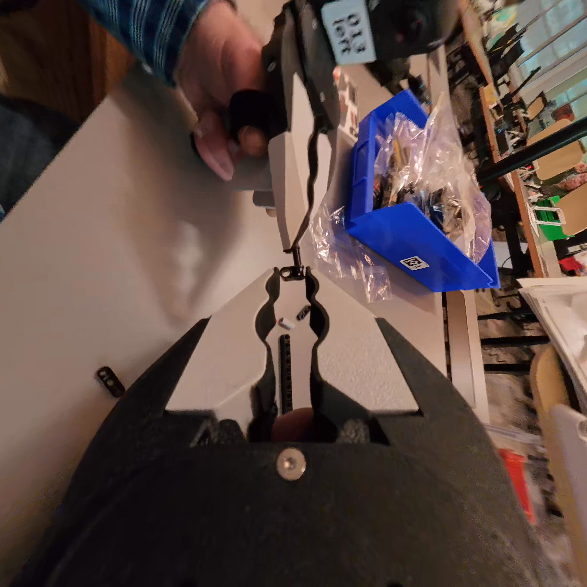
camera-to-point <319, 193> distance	7.0 inches
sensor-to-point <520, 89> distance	168.3 inches
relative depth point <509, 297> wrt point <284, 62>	139.3 inches
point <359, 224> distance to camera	13.4 inches
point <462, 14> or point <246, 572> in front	Point <246, 572>
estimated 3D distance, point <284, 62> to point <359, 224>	8.9 inches
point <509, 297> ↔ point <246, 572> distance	191.6 inches
